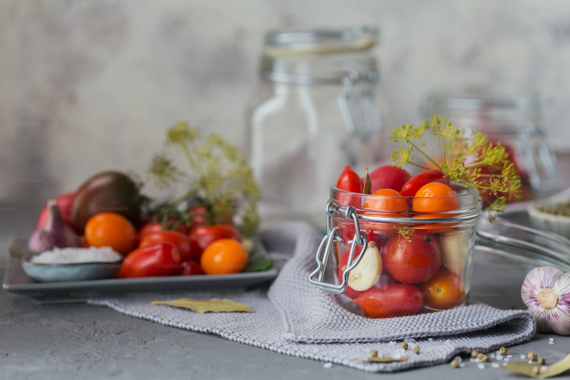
**Find the true width of the glass jar filled with tomatoes at pixel (x=400, y=245).**
The glass jar filled with tomatoes at pixel (x=400, y=245): about 12.5 centimeters.

**Need to know how long the empty glass jar at pixel (x=312, y=117) is before moving on.**
Best guess, 18.9 centimeters.

**What distance separates the glass jar lid at pixel (x=320, y=40) from the camera?**
90.3 centimeters from the camera.

**What's the actual width across the empty glass jar at pixel (x=312, y=117)?**
Roughly 12.7 centimeters.

